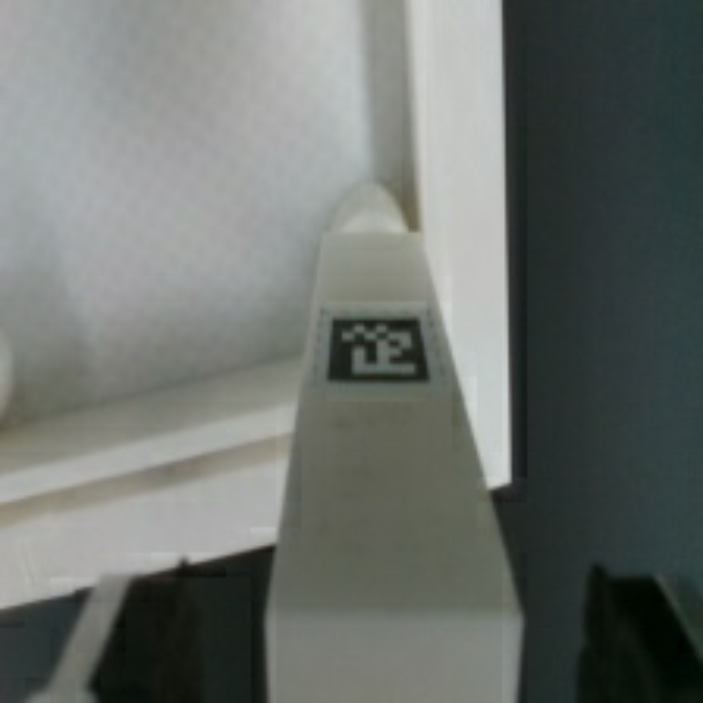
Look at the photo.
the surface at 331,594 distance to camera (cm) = 6.3
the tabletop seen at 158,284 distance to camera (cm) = 19.6
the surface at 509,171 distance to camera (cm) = 19.0
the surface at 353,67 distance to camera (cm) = 17.9
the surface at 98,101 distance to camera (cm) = 18.1
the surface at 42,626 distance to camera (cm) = 23.7
